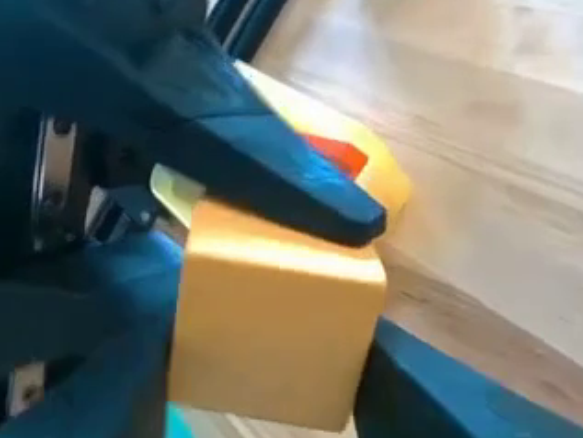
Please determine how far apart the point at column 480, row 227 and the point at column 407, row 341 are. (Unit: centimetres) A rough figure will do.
31 centimetres

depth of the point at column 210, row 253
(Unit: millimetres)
91 millimetres

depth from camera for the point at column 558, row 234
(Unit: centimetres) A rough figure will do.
36 centimetres

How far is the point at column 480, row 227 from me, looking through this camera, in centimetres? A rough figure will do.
39 centimetres

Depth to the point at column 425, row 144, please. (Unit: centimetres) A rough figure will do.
43 centimetres

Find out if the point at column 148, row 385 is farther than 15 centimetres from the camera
nope

